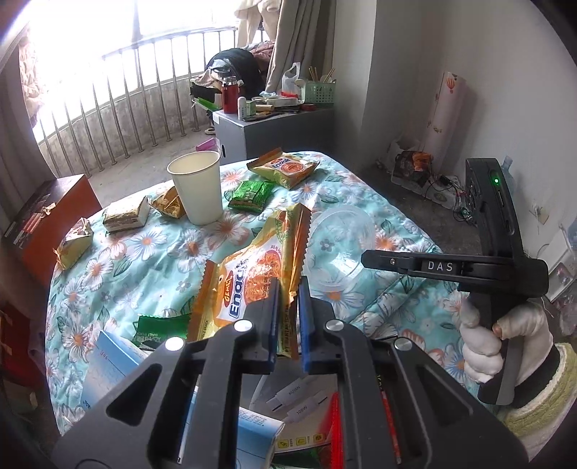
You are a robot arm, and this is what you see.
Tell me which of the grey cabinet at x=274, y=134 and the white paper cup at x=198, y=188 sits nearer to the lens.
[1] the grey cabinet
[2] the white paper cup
[2]
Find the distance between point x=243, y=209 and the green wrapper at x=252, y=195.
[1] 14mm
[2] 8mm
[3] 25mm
[3]
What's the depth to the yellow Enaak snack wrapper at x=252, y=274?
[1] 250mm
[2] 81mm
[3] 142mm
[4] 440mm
[3]
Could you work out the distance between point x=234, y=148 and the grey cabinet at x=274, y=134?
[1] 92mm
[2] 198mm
[2]
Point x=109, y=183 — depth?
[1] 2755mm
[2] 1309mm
[2]
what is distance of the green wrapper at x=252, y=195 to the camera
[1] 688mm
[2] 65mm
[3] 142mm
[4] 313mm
[4]
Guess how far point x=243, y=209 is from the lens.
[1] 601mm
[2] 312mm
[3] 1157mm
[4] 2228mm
[2]
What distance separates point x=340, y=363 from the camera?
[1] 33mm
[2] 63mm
[2]
